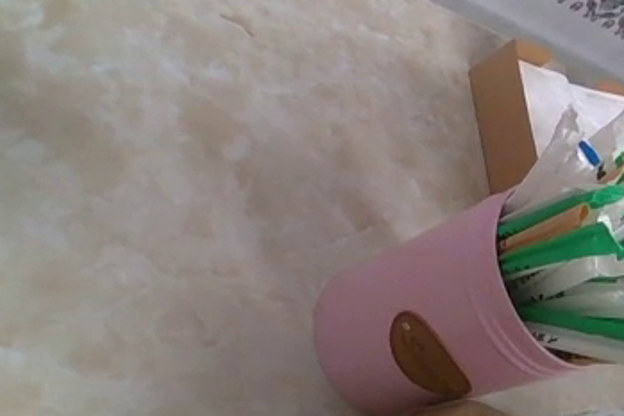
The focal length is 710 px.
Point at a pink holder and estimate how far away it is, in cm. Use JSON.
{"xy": [383, 309], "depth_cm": 40.1}
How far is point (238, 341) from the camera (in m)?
0.416
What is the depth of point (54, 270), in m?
0.366
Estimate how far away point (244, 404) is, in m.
0.404
